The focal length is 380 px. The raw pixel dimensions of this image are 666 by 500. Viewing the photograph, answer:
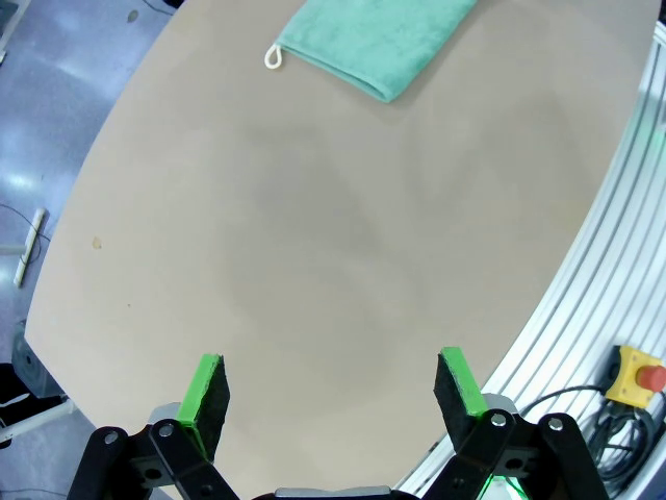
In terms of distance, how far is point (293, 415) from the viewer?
401 millimetres

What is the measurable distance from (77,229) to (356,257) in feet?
1.341

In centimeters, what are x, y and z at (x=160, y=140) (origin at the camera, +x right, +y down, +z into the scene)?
(-22.1, -15.0, 43.7)

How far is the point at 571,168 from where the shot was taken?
344 mm

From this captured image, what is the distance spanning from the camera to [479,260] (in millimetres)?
365

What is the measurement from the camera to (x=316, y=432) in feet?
1.300

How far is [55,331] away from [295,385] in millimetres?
406

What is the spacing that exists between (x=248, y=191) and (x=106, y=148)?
245 millimetres

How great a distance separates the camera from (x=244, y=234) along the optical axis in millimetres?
413

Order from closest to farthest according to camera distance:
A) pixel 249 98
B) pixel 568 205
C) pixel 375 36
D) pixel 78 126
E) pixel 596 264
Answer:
pixel 568 205 < pixel 375 36 < pixel 249 98 < pixel 596 264 < pixel 78 126

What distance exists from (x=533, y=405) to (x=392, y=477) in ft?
0.821

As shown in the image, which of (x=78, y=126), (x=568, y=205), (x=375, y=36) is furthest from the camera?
(x=78, y=126)

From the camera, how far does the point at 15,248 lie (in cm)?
146.8

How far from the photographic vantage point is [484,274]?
1.194 feet

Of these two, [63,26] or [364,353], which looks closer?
[364,353]

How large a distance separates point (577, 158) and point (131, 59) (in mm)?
1876

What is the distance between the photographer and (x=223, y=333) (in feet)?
1.371

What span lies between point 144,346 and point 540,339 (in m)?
0.544

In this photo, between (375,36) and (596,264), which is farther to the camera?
(596,264)

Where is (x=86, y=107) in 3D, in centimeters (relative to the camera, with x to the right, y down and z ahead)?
(-124.1, -75.3, 152.5)

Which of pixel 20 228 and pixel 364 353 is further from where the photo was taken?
pixel 20 228

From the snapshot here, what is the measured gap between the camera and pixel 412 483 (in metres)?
0.508

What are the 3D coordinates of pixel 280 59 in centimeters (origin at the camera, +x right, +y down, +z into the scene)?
(-6.1, -23.4, 40.6)
